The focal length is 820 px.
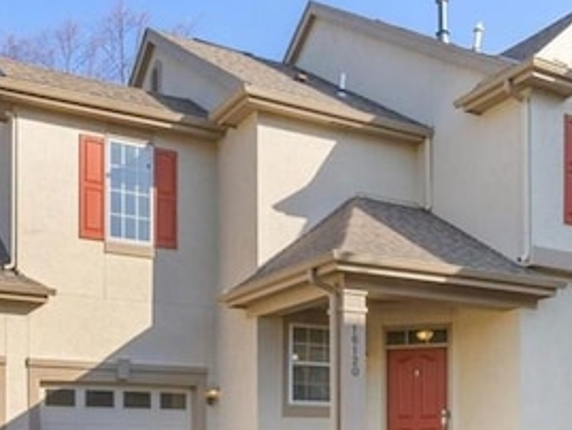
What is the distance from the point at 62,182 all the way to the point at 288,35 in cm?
766

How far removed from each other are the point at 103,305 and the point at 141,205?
5.71 feet

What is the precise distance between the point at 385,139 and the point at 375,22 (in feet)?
8.81

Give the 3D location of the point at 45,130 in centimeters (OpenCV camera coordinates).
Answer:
(-360, -127, 1217)

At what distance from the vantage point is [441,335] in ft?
42.7

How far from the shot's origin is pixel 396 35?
49.2 feet

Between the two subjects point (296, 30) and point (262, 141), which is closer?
point (262, 141)

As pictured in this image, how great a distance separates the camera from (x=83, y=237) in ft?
40.1

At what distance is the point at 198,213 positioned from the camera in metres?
13.5

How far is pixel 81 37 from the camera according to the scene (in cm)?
2668

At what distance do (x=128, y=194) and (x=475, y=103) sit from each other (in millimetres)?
5527

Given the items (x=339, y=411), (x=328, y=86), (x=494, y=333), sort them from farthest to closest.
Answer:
(x=328, y=86) → (x=494, y=333) → (x=339, y=411)

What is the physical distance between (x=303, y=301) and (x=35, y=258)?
3992 millimetres

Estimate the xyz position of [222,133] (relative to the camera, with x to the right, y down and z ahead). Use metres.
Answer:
(-1.07, -1.33, 13.63)

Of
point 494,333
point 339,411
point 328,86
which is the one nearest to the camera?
point 339,411

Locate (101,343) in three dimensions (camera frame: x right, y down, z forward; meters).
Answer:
(-2.79, 1.94, 12.10)

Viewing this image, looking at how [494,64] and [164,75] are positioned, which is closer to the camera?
[494,64]

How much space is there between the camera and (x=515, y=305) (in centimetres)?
1213

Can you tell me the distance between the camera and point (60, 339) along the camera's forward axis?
38.7ft

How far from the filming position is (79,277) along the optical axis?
1211 centimetres

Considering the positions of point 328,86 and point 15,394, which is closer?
point 15,394

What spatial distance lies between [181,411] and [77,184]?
155 inches

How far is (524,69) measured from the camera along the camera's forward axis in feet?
40.7
